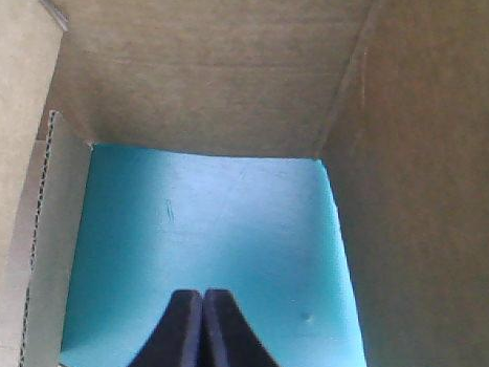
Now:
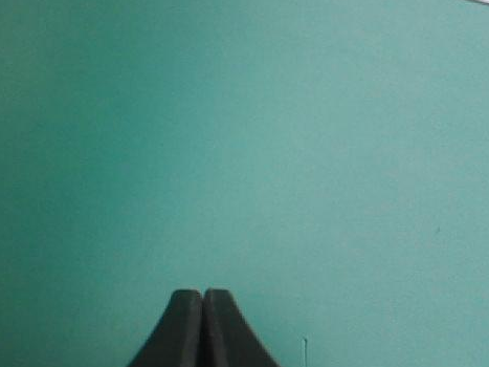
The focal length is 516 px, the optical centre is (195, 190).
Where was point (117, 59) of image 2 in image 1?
out of view
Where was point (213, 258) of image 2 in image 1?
out of view
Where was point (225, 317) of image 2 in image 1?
on the gripper
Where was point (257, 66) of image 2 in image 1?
out of view
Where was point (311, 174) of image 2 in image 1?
out of view
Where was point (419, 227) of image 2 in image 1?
out of view
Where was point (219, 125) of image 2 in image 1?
out of view
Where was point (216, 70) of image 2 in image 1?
out of view
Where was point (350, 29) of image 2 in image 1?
out of view
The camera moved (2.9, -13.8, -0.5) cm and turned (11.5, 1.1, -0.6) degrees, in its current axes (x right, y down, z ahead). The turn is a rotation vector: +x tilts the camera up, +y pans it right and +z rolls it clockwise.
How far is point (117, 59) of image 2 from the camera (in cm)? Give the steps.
In image 1: out of view, so can't triangulate
Depth: about 31.2 cm
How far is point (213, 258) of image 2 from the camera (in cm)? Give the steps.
In image 1: out of view, so can't triangulate
Depth: about 27.1 cm
